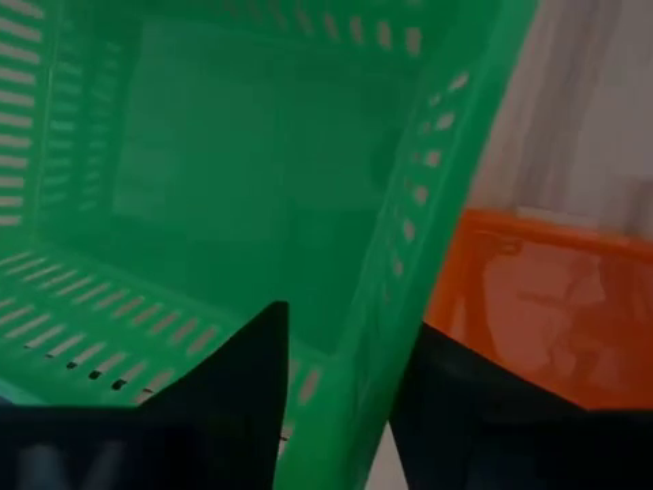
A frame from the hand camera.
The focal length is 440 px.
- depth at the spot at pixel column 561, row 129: 23.2 centimetres.
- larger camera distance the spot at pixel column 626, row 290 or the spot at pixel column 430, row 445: The spot at pixel column 626, row 290.
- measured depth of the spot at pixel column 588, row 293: 24.0 centimetres.
